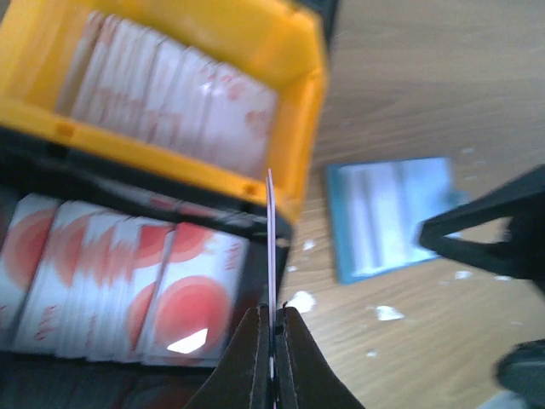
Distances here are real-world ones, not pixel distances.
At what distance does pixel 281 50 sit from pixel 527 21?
431mm

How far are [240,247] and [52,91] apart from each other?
0.505ft

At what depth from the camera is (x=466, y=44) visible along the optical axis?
0.389 m

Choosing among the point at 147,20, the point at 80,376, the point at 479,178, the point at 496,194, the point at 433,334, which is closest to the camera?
the point at 496,194

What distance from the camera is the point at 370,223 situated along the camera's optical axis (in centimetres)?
29.2

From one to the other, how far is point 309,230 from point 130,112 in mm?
161

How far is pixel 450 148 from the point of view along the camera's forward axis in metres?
0.363

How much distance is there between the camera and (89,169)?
14.9 centimetres

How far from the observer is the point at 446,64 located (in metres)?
0.372

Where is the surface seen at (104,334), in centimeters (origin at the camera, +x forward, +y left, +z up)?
(20.2, 10.2, -7.7)

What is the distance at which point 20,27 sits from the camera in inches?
6.34

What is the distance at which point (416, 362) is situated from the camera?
1.051 ft

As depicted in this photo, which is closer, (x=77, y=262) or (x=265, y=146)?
(x=77, y=262)

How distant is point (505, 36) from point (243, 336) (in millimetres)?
526

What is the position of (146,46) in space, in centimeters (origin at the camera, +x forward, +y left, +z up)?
(22.1, 8.3, 10.8)

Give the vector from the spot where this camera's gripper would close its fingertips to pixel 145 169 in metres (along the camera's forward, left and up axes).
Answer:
(0.062, 0.060, 0.053)

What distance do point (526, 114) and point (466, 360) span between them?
32.0 cm

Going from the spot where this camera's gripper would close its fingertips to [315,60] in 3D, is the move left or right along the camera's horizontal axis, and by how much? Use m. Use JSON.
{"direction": "right", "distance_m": 0.029}

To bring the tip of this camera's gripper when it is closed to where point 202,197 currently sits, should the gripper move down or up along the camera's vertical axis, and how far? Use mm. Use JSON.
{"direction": "up", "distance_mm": 40}

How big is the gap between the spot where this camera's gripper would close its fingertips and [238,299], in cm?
14.9

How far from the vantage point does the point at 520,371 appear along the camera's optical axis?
105 mm

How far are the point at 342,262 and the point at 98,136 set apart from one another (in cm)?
20.9

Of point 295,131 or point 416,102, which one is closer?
point 295,131

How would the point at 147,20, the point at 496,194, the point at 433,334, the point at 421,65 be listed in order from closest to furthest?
the point at 496,194
the point at 147,20
the point at 433,334
the point at 421,65

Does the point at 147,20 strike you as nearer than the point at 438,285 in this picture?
Yes

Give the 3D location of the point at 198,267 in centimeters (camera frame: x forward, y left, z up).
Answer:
(22.9, 5.0, -4.0)

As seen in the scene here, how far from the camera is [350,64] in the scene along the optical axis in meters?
0.314
